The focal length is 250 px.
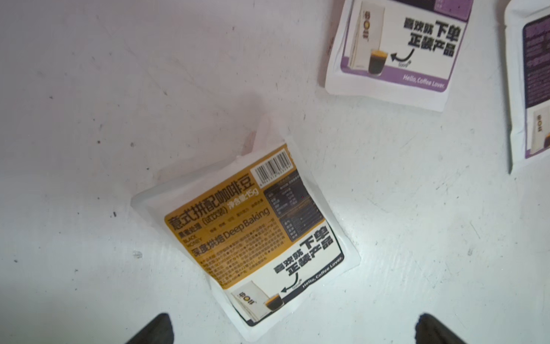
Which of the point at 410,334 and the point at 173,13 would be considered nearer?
the point at 173,13

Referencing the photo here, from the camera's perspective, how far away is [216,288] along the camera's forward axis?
167 millimetres

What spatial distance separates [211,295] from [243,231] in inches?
2.21

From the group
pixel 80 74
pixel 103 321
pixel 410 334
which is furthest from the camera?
pixel 410 334

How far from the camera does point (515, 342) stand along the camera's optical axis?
235 millimetres

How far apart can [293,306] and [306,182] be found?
8.8 centimetres

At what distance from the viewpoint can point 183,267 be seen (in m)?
0.162

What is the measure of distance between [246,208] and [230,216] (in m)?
0.010

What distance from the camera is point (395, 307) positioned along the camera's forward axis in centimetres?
19.8

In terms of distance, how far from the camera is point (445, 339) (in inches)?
2.89

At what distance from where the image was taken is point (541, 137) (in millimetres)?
190

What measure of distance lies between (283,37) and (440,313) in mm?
247

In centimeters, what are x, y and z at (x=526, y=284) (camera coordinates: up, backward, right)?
(-10.4, -22.4, 24.8)

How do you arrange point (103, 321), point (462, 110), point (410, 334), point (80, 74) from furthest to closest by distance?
point (410, 334) → point (462, 110) → point (103, 321) → point (80, 74)

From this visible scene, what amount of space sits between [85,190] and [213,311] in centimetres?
10.5

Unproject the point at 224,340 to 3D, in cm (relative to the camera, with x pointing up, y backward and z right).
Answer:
(-11.3, -17.5, -3.6)

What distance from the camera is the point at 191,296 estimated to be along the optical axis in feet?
0.546

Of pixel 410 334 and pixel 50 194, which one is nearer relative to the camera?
pixel 50 194

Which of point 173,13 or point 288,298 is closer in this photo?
point 173,13

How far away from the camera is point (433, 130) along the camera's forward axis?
179 millimetres

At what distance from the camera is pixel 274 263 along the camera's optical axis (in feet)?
0.519

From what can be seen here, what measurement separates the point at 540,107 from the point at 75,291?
1.134ft

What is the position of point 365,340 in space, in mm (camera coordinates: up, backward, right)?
(-133, -198, 77)
